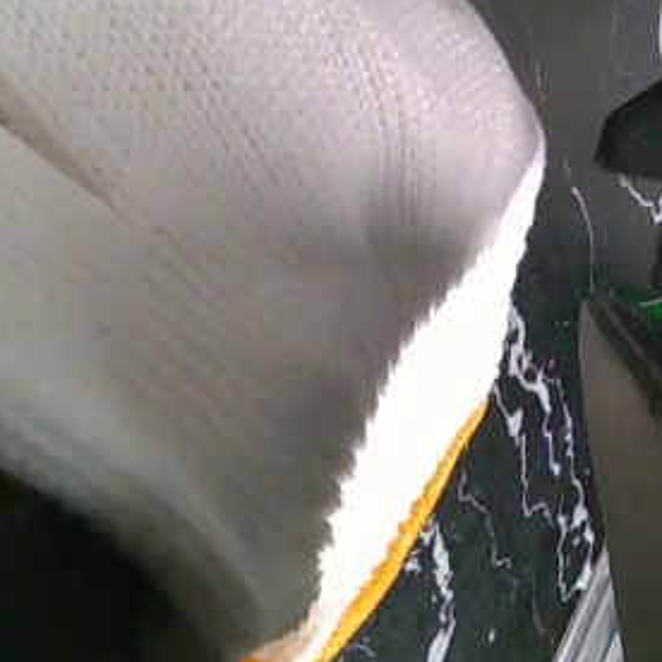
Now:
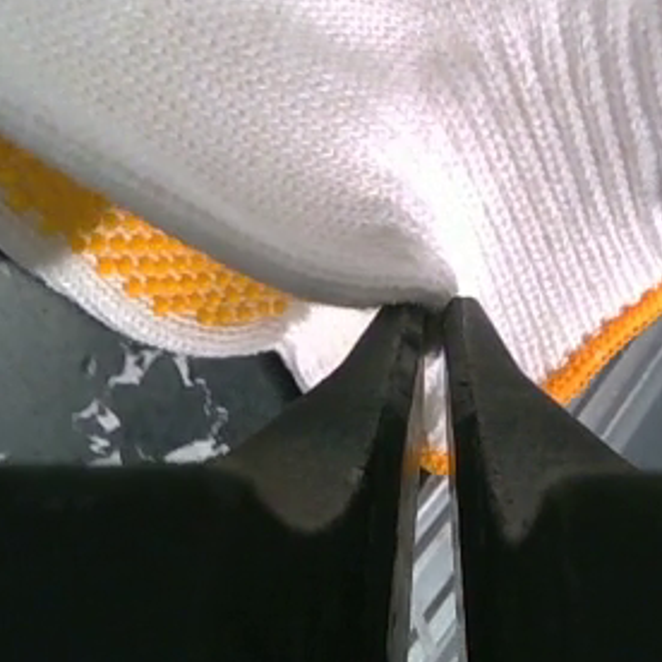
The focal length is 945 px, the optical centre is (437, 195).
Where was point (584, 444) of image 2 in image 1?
on the gripper
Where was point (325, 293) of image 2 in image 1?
moved
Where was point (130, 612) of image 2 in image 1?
on the gripper
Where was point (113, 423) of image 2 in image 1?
out of view
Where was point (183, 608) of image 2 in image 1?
on the gripper
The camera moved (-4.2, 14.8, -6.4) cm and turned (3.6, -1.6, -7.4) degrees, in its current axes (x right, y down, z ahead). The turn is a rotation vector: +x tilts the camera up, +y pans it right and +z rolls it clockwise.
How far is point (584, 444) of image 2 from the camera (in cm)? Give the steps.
In image 1: it moves with the camera, so can't triangulate
Depth by eye ≈ 8.7 cm
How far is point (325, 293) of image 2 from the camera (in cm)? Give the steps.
In image 1: it moved, so can't triangulate
Depth by eye ≈ 13.5 cm
